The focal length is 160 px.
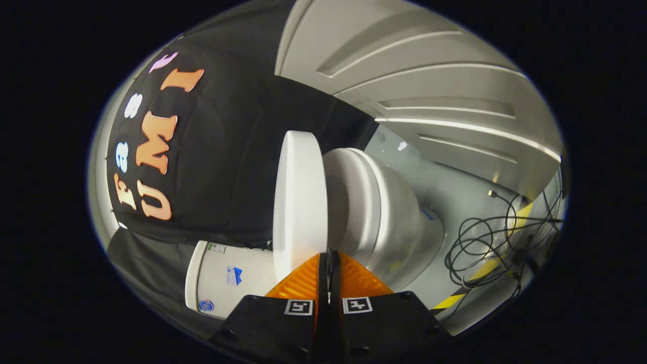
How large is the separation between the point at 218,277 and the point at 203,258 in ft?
0.352

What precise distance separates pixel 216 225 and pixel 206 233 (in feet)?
0.552

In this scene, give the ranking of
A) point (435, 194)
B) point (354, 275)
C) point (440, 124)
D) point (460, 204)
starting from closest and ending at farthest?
point (354, 275) → point (440, 124) → point (460, 204) → point (435, 194)

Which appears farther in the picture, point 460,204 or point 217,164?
point 217,164

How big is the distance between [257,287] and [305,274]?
46.8 centimetres

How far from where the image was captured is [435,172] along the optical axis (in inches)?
19.95

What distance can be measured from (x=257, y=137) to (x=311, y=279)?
1.034 m

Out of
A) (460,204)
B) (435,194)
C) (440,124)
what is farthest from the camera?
(435,194)

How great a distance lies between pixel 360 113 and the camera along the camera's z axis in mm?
1099

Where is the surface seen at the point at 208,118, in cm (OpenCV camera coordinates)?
(-74.5, -47.3, 71.8)

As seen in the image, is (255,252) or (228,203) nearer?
(255,252)

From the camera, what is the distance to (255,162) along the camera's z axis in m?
1.018

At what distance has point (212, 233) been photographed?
3.758 ft

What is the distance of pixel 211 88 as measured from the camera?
0.616m

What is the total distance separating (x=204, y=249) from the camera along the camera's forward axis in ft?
1.422

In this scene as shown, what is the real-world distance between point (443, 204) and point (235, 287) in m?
0.749

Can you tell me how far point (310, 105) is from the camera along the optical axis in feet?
3.091

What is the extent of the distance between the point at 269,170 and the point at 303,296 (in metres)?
1.109

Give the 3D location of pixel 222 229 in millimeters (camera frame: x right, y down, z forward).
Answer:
(-967, 475, 1190)

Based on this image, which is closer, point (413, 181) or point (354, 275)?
point (354, 275)

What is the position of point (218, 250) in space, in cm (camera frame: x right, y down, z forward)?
(-42.1, 29.3, 46.7)

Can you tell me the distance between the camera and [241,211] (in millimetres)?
1177

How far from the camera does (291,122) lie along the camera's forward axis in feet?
3.161
